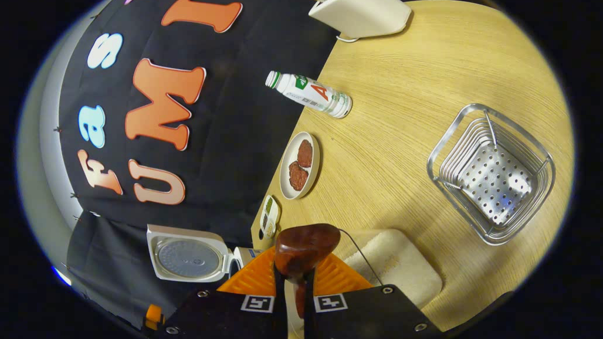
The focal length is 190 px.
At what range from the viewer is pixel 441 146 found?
196mm

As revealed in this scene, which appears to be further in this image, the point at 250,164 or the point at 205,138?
the point at 250,164

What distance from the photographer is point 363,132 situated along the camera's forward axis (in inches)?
13.92

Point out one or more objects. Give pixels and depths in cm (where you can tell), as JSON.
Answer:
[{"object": "wooden spoon", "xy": [305, 246], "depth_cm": 8.5}, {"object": "chopstick holder", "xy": [493, 175]}]

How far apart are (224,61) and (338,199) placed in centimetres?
60.6

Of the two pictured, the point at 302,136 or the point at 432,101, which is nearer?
the point at 432,101

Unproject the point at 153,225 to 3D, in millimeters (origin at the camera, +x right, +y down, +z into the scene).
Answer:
(-351, 159, 327)

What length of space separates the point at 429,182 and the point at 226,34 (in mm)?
717

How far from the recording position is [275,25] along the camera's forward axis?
460 millimetres

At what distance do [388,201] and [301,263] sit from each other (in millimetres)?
226

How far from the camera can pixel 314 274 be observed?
0.094m

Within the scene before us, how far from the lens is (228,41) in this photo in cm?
45.8

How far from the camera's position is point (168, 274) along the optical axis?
36.2 centimetres

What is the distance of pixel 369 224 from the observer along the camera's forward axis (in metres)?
0.292

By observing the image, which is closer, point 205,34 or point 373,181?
point 373,181

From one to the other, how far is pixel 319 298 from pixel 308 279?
22mm

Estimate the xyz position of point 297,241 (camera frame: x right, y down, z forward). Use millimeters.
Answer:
(-1, 40, 87)

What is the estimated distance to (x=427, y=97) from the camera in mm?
219
